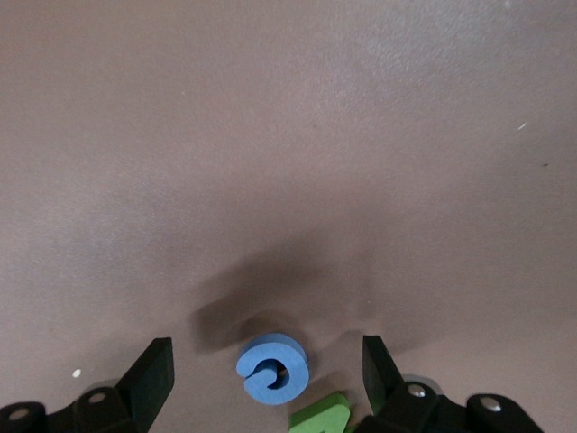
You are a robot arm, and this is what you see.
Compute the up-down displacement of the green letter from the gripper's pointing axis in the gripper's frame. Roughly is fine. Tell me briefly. Should be 31 mm down.
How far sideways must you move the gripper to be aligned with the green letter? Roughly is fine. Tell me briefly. Around 26 mm right.
